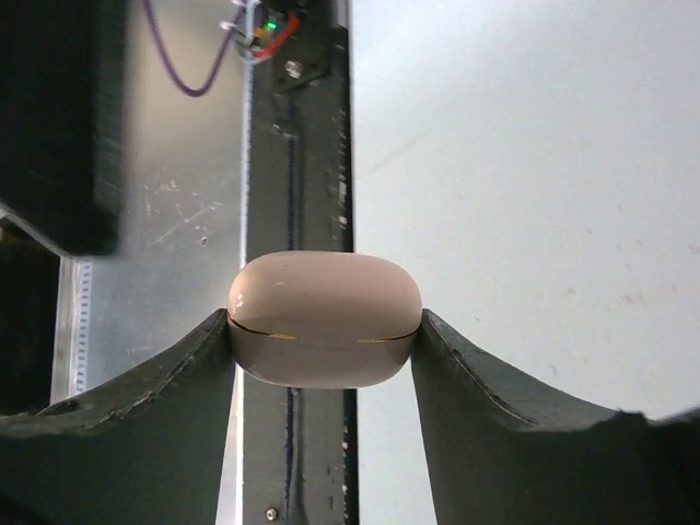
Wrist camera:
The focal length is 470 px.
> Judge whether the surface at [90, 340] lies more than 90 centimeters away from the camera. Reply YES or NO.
NO
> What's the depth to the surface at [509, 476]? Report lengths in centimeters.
7.0 centimeters
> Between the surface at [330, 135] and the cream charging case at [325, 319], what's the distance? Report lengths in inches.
12.3 inches
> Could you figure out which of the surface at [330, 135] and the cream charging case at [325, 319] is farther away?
The surface at [330, 135]
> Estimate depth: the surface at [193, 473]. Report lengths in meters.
0.093 meters
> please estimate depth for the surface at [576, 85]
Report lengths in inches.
11.4 inches
